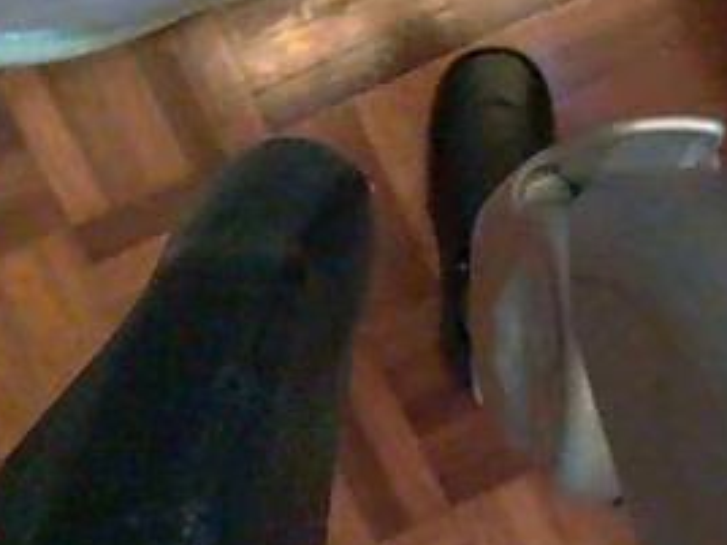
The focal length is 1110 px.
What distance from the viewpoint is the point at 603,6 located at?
1.891 feet

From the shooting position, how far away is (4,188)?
0.614 metres

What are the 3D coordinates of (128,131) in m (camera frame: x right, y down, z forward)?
(-0.123, -0.076, 0.603)

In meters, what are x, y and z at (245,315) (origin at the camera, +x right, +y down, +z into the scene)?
(-0.007, 0.003, 0.074)

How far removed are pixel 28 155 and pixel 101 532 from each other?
22.59 inches

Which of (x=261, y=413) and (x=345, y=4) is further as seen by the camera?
(x=345, y=4)

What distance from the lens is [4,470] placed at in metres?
0.070

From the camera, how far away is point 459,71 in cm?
58.4

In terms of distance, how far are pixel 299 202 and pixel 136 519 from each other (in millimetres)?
32

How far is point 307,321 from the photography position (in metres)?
0.079

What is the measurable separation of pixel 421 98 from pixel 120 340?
1.743ft

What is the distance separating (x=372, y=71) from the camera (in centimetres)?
59.1

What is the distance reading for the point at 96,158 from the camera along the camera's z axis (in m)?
0.607

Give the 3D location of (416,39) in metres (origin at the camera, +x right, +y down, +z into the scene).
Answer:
(0.028, -0.125, 0.586)

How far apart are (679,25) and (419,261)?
0.643 feet

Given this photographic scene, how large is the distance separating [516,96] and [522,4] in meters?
0.051

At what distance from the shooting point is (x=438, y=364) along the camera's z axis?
2.084ft

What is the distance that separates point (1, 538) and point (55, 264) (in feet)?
1.897

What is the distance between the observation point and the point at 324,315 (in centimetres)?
8.4
